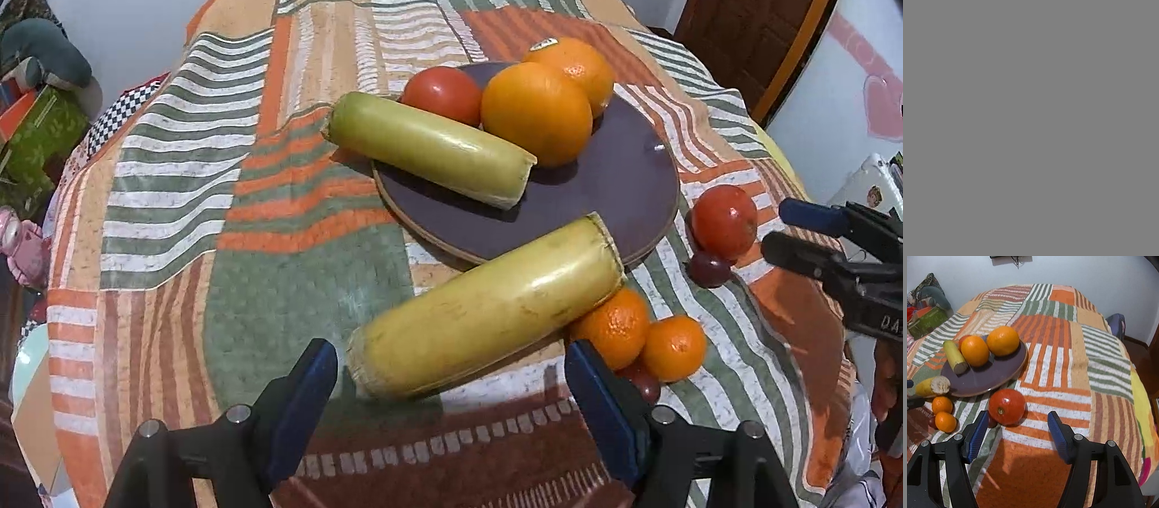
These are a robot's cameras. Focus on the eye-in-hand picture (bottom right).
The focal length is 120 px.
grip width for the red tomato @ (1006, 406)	0.045 metres.
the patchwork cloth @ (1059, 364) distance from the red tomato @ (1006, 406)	0.128 metres.
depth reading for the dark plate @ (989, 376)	0.214 metres.
